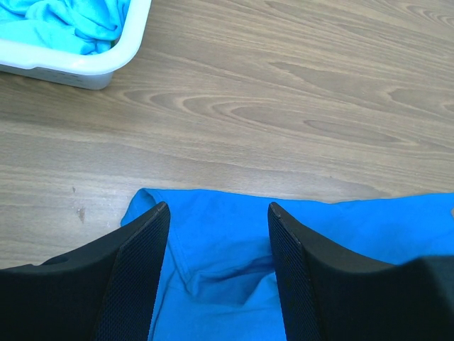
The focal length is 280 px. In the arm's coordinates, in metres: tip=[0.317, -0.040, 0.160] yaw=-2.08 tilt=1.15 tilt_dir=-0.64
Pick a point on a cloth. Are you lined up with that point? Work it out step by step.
Cloth: at (218, 295)
Spot straight below the gripper: (184, 227)
Gap right in the picture ≈ 0.035 m
Gap up in the picture ≈ -0.065 m
Picture right, in the arm's axes = (cos(yaw), sin(yaw)) = (cos(-2.08), sin(-2.08)) = (-0.487, -0.873)
Picture up, in the arm's axes = (-sin(yaw), cos(yaw)) = (0.873, -0.487)
Move = gap right × picture right + gap up × picture up = 0.035 × (-0.487, -0.873) + (-0.065) × (0.873, -0.487) = (-0.074, 0.001) m
Target = tip + move = (0.317, -0.040) + (-0.074, 0.001) = (0.243, -0.039) m
Distance to move = √((-0.074)² + 0.001²) = 0.074 m
Lined up (within 0.02 m)? 0.074 ≥ 0.02, so no
